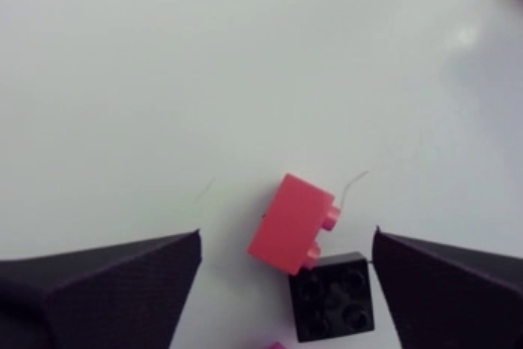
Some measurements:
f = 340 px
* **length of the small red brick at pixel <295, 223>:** 0.03 m
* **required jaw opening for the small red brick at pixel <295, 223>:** 0.02 m
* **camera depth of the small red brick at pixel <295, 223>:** 0.11 m
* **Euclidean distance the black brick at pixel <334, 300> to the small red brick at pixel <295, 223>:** 0.04 m
